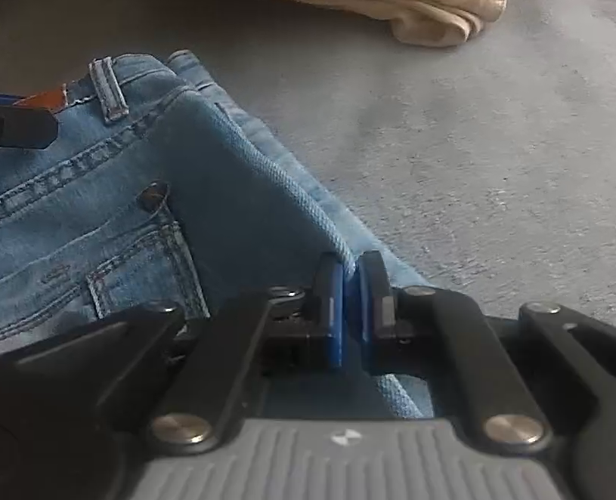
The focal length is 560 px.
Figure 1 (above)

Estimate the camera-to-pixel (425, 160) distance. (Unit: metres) It's about 0.296 meters away.
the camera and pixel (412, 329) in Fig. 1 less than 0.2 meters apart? yes
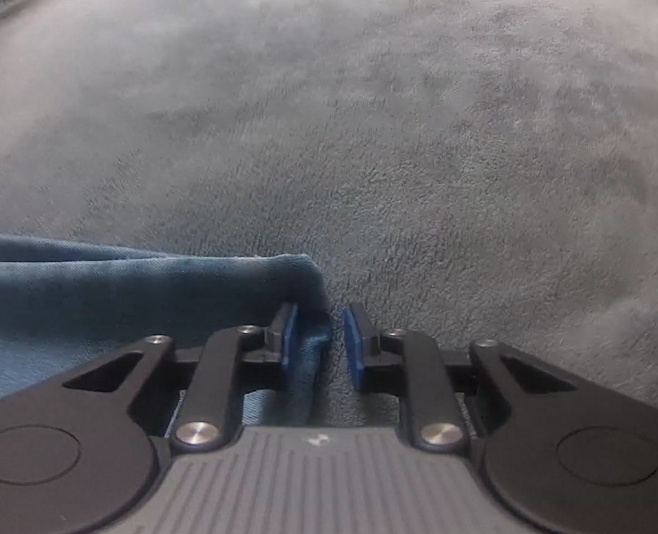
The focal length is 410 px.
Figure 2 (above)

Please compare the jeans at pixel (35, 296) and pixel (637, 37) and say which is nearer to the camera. The jeans at pixel (35, 296) is in front.
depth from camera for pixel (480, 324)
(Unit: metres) Approximately 0.159 meters.
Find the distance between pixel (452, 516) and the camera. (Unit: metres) It's 0.045 meters away.
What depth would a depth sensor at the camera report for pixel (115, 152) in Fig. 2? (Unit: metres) 0.247 meters from the camera.
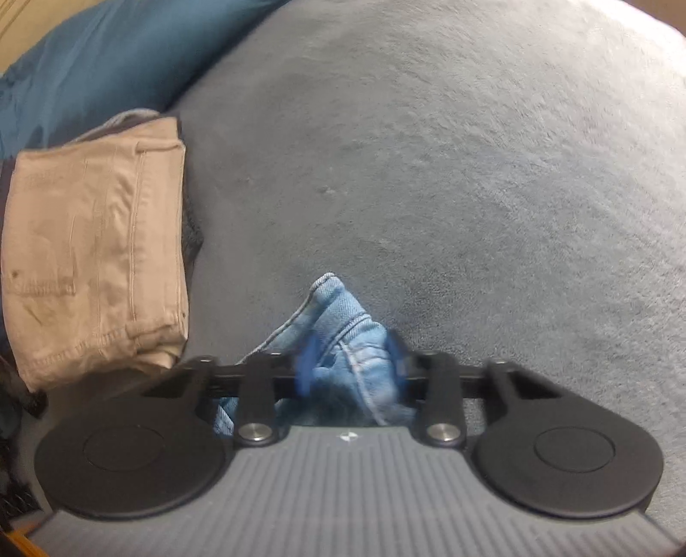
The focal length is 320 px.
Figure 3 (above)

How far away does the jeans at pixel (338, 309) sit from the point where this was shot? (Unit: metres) Looks like 0.153 meters.
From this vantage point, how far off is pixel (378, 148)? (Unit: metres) Roughly 0.210 meters.
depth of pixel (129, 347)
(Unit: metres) Roughly 0.199 meters from the viewpoint.
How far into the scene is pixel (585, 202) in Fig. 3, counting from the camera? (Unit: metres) The depth is 0.144 meters.
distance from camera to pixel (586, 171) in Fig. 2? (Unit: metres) It's about 0.192 meters away.
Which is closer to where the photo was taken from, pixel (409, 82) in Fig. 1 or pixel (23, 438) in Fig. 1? That would be pixel (23, 438) in Fig. 1.
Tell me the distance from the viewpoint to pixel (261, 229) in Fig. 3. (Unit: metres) 0.224 meters.
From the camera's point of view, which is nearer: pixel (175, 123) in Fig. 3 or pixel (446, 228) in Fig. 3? Pretty sure it's pixel (446, 228) in Fig. 3.
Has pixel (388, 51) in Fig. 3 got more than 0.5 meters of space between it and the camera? no
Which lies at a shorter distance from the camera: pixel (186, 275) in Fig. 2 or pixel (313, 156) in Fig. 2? Pixel (186, 275) in Fig. 2 is closer to the camera.
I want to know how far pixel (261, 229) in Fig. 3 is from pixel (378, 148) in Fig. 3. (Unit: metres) Close to 0.101 meters.
